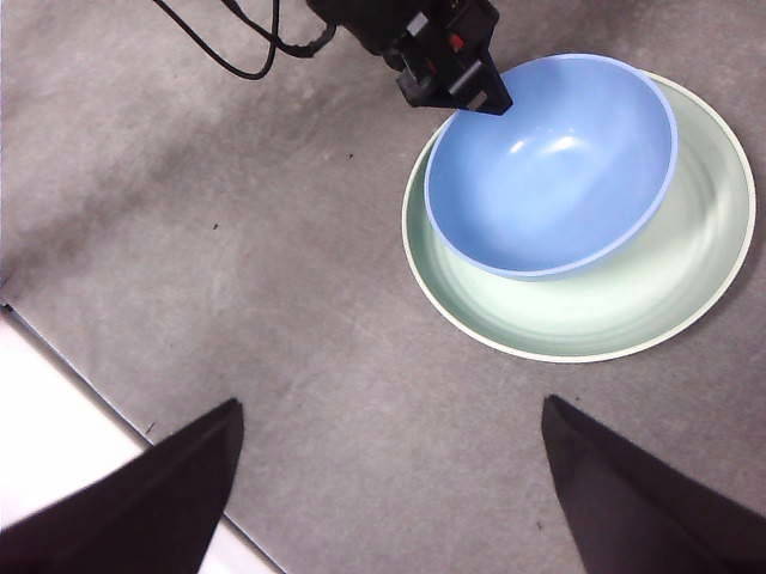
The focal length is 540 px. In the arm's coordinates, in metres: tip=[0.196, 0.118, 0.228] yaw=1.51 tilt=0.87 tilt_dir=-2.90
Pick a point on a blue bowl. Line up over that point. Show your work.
Blue bowl: at (541, 188)
Going straight down, the gripper lands at: (513, 493)
Offset right in the image ≈ 0.036 m
Offset up in the image ≈ 0.188 m
Image right, in the arm's axes = (cos(yaw), sin(yaw)) = (cos(1.51), sin(1.51)) = (0.061, 0.998)
Image up, in the arm's axes = (-sin(yaw), cos(yaw)) = (-0.998, 0.061)
Move = offset right · image right + offset up · image up = 0.036 · (0.061, 0.998) + 0.188 · (-0.998, 0.061) = (-0.185, 0.047) m
Goal = tip + move = (0.196, 0.118) + (-0.185, 0.047) = (0.011, 0.165) m
Distance to move = √((-0.185)² + 0.047²) = 0.191 m
Lined up before the move (within 0.02 m)? 0.191 ≥ 0.02, so no
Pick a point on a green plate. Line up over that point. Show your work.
Green plate: at (624, 305)
Going straight down, the gripper lands at: (513, 493)
Offset right in the image ≈ 0.072 m
Offset up in the image ≈ 0.102 m
Image right, in the arm's axes = (cos(yaw), sin(yaw)) = (cos(1.51), sin(1.51)) = (0.061, 0.998)
Image up, in the arm's axes = (-sin(yaw), cos(yaw)) = (-0.998, 0.061)
Move = offset right · image right + offset up · image up = 0.072 · (0.061, 0.998) + 0.102 · (-0.998, 0.061) = (-0.097, 0.078) m
Goal = tip + move = (0.196, 0.118) + (-0.097, 0.078) = (0.099, 0.196) m
Distance to move = √((-0.097)² + 0.078²) = 0.124 m
Lined up before the move (within 0.02 m)? 0.124 ≥ 0.02, so no
